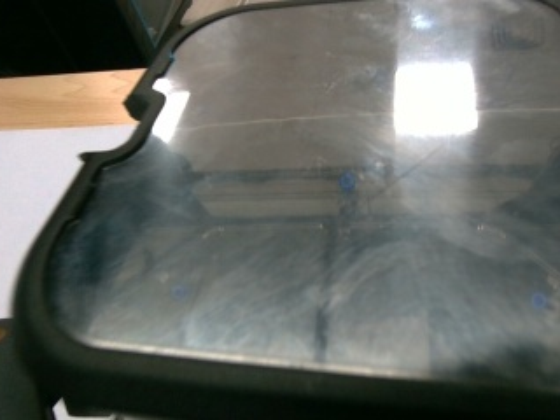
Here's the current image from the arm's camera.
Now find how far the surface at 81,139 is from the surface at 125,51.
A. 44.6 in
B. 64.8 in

A.

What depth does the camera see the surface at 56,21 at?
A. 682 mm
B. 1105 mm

B.

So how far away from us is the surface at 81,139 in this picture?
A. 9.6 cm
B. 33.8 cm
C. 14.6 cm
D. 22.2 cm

D.

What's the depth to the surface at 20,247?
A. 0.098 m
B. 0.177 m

B.

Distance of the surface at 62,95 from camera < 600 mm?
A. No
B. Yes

B.

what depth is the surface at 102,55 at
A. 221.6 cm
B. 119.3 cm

B.

